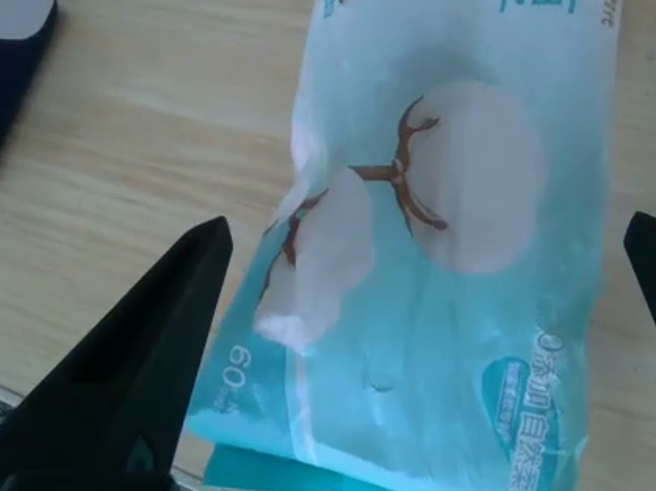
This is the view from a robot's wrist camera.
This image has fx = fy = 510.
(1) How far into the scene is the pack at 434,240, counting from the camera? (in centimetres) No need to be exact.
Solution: 12 centimetres
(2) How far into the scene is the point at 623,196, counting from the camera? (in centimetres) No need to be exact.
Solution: 18 centimetres
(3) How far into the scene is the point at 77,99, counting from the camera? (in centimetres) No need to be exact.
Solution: 26 centimetres
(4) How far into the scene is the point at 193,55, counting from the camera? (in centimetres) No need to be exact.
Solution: 24 centimetres
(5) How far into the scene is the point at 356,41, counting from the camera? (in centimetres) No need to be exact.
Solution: 14 centimetres
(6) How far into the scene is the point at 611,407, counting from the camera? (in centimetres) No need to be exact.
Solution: 16 centimetres
